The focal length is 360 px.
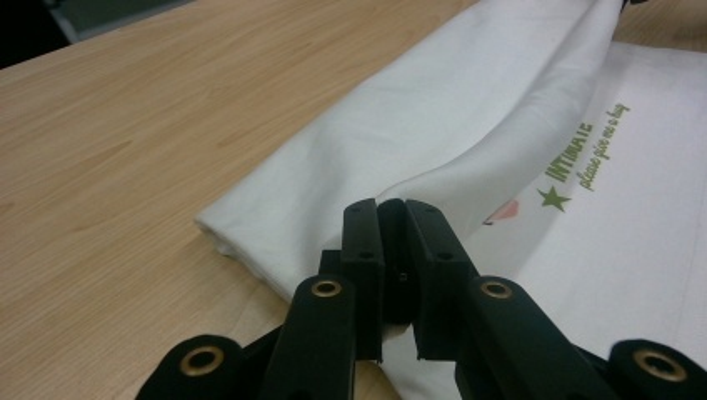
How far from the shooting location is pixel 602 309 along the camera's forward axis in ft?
0.49

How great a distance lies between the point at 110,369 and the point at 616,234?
0.23m

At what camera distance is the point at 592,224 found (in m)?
0.18

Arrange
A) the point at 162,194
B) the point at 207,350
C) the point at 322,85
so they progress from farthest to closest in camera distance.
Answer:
the point at 322,85
the point at 162,194
the point at 207,350

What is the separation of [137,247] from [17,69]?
0.895 feet

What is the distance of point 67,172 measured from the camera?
0.738ft

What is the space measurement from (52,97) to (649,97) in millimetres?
445

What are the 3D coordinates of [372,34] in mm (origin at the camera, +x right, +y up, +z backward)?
(18, 156, -339)

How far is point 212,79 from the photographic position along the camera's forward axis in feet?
0.97

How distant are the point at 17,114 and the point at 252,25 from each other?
209mm

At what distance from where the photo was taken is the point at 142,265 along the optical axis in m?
0.18

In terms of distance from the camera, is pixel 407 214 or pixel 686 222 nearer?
pixel 407 214

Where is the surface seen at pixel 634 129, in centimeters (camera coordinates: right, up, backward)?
(17.5, 4.5, -22.4)

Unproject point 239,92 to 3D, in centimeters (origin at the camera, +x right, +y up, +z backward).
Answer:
(-8.8, 8.4, -27.9)

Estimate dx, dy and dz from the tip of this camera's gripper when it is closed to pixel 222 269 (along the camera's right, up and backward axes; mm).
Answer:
(-72, -25, -60)

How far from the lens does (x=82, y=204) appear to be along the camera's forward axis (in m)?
0.21

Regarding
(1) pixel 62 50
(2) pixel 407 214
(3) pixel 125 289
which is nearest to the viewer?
(2) pixel 407 214

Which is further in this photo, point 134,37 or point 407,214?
point 134,37

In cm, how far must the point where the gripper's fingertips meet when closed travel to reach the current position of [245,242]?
7.4

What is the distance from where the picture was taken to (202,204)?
20.3cm

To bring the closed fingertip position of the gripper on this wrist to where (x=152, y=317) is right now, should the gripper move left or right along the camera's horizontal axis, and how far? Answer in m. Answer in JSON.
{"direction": "left", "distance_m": 0.098}

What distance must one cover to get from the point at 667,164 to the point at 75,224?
33.2cm

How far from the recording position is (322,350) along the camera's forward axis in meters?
0.05

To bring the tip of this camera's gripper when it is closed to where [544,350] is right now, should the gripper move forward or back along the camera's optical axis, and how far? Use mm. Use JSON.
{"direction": "back", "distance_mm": 61}

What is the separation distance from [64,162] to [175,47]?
0.527 ft

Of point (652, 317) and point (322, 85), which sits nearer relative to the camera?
point (652, 317)

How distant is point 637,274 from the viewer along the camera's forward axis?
0.521 feet
